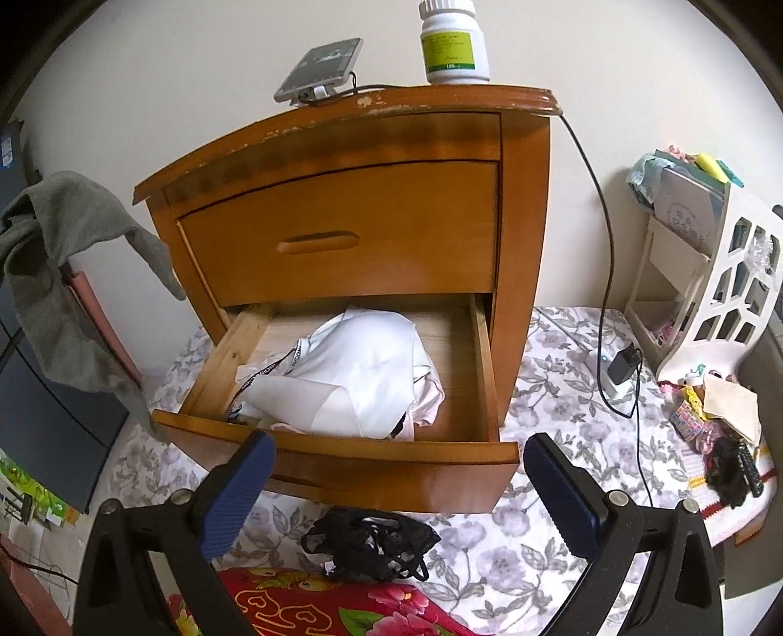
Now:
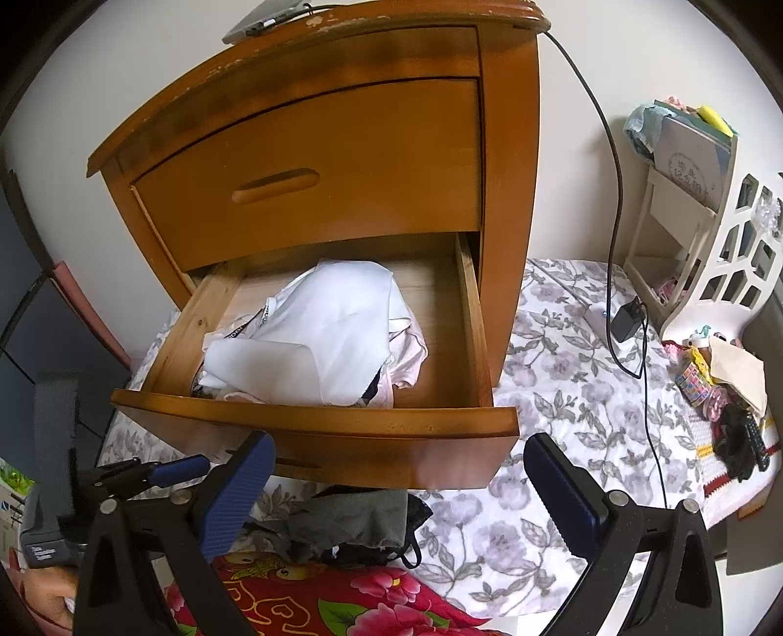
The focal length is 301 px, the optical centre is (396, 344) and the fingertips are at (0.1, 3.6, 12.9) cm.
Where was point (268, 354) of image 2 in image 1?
[308, 392]
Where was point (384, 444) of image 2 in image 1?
[402, 469]
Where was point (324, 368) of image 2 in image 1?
[359, 407]
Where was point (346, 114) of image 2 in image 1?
[386, 187]
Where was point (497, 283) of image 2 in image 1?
[506, 336]
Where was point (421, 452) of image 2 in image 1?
[434, 478]
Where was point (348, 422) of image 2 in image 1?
[372, 451]
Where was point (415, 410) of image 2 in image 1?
[432, 443]
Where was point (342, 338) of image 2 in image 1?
[376, 382]
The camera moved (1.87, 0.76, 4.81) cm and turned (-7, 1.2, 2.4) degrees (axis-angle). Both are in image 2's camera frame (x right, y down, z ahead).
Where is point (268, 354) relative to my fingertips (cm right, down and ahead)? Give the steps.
Same point in image 1: (308, 392)
Lens distortion: too large to triangulate
Estimated depth ≈ 22.9 cm
Right of the camera ≈ -10.4 cm
Down from the camera ≈ 0.8 cm
Offset = (right, down, depth) - fingertips = (-10.4, 0.8, 22.9) - (0.1, 3.6, 12.9) = (-10.5, -2.8, 10.0) cm
Would the fingertips close on that exact spot? no
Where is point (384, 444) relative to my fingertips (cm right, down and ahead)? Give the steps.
Same point in image 1: (402, 469)
Lens distortion: too large to triangulate
Estimated depth ≈ 16.8 cm
Right of the camera ≈ -0.7 cm
Down from the camera ≈ 5.8 cm
Offset = (right, down, depth) - fingertips = (-0.7, 5.8, 16.8) - (0.1, 3.6, 12.9) = (-0.8, 2.2, 3.9) cm
Would the fingertips close on that exact spot? no
